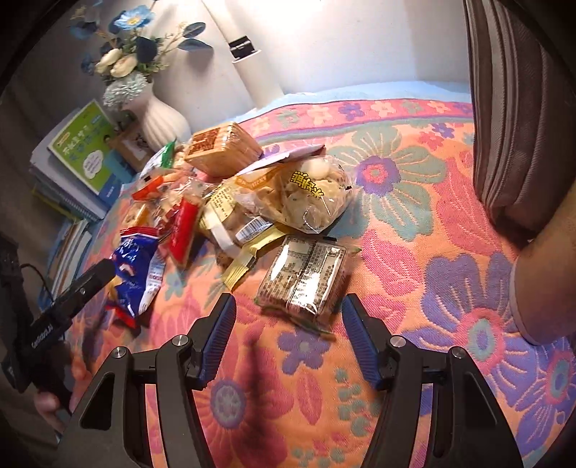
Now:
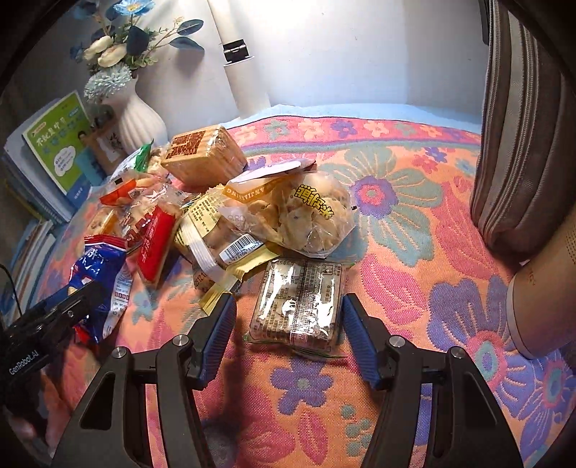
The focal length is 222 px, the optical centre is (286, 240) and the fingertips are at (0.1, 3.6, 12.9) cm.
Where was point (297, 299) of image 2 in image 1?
[299, 273]
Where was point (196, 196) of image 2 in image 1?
[217, 186]
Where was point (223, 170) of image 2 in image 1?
[238, 161]
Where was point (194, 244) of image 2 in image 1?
[215, 228]
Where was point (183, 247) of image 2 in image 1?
[206, 231]
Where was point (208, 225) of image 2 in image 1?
[226, 211]
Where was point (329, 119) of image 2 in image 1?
[337, 103]
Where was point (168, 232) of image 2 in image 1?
[193, 219]
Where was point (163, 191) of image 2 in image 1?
[189, 183]
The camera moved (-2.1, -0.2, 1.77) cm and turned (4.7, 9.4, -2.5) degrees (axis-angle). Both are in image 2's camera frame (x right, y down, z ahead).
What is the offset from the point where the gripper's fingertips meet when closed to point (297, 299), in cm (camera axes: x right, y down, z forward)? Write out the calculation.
In image 1: (299, 273)
Lens distortion: small
Corrected for the turn = (299, 273) rotated by (-4.7, -9.4, 2.5) degrees = (260, 292)
Parallax in x = 260 − 297 = -37 px
Pixels from centre = 260 − 286 = -26 px
Depth = (focal length × move right − pixels from centre × move ahead) ÷ parallax = (222 × (-2.1) − (-26) × 1.77) ÷ (-37) = (-466.2 − (-46.02)) ÷ (-37) = -420.18 ÷ (-37) = 11.4 cm
Right of the camera = (x − centre x) × depth ÷ focal length = (297 − 286) × 11.4 ÷ 222 = 0.6 cm
Down from the camera = (y − centre y) × depth ÷ focal length = (299 − 240) × 11.4 ÷ 222 = 3.0 cm
From the fingertips = (right, down, depth) − fingertips = (0.6, 3.0, 11.4) − (0.1, 3.6, 12.9) = (0.5, -0.6, -1.5) cm
Would the fingertips close on that exact spot? yes
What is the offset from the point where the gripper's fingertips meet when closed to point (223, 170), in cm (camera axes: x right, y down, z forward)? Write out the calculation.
In image 1: (238, 161)
Lens distortion: too large to triangulate
Depth by eye ≈ 18.7 cm
Right of the camera ≈ -5.7 cm
Down from the camera ≈ -6.3 cm
From the fingertips = (right, down, depth) − fingertips = (-5.7, -6.3, 18.7) − (0.1, 3.6, 12.9) = (-5.8, -9.9, 5.8) cm
Would the fingertips close on that exact spot? no
